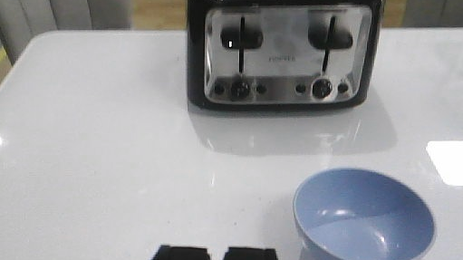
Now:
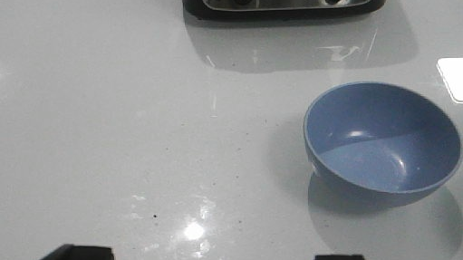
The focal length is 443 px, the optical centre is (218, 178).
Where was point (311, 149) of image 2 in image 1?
[300, 225]
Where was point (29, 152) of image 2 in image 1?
[41, 223]
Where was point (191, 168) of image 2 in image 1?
[190, 241]
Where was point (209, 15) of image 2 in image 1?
[211, 107]
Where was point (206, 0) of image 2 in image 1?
[208, 94]
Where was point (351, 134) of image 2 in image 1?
[336, 213]
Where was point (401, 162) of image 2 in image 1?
[383, 239]
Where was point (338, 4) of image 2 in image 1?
[324, 100]
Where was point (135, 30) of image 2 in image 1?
[144, 117]
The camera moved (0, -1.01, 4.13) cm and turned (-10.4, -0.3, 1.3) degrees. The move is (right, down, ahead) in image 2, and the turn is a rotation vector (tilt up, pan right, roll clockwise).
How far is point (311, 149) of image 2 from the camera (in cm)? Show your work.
Match in image 1: (300, 225)
Lens distortion: small
Corrected for the turn = (300, 225) rotated by (10.4, 0.3, -1.3) degrees = (302, 142)
Parallax in x = 302 - 311 = -9 px, too small to triangulate
Depth by eye ≈ 37.8 cm
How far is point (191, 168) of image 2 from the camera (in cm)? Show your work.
Match in image 1: (190, 241)
Lens distortion: small
Corrected for the turn = (190, 241) rotated by (10.4, 0.3, -1.3) degrees = (193, 161)
Parallax in y = 161 - 168 = -7 px, too small to triangulate
Depth by eye ≈ 44.1 cm
